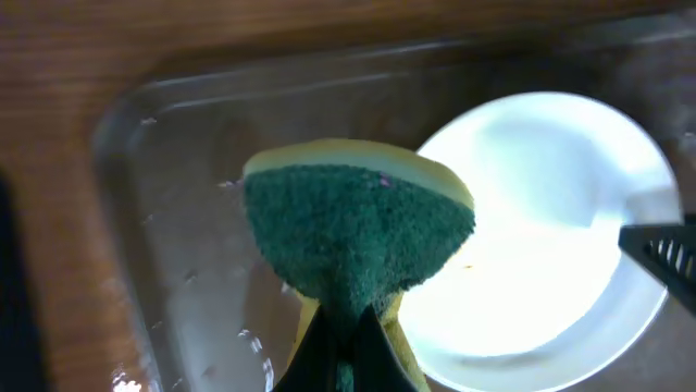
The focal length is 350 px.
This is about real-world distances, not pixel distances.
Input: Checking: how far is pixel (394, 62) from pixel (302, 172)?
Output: Estimated: 146 mm.
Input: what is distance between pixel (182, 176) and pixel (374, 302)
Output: Straight line: 166 mm.
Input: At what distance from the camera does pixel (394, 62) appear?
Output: Estimated at 202 mm.
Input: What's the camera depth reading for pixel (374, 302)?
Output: Roughly 83 mm.
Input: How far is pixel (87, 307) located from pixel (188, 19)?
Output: roughly 185 mm
